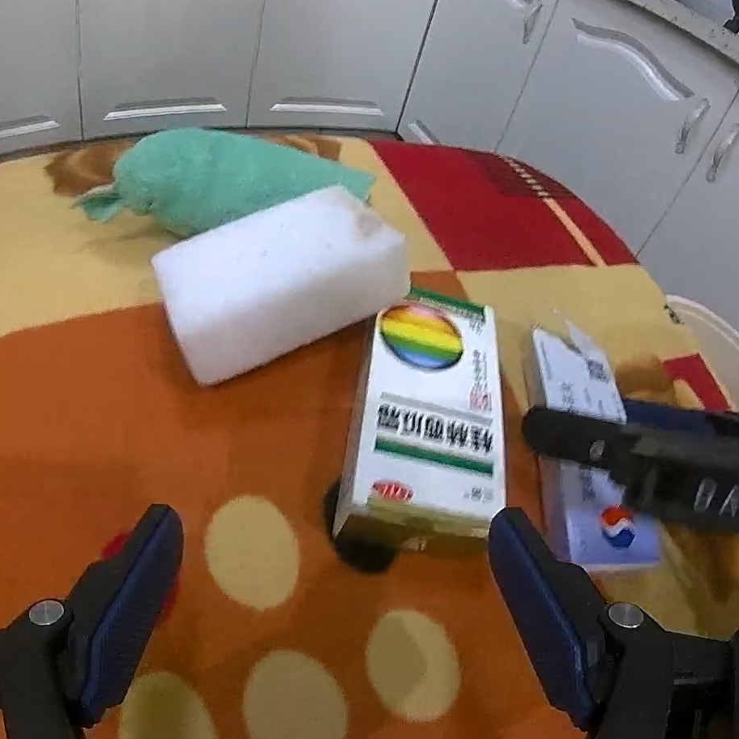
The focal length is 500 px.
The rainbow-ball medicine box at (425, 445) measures 2.1 in across.
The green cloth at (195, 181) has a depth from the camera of 8.0 in.
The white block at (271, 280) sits 6.4 in from the camera.
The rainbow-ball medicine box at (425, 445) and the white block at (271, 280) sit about 2.9 in from each other.
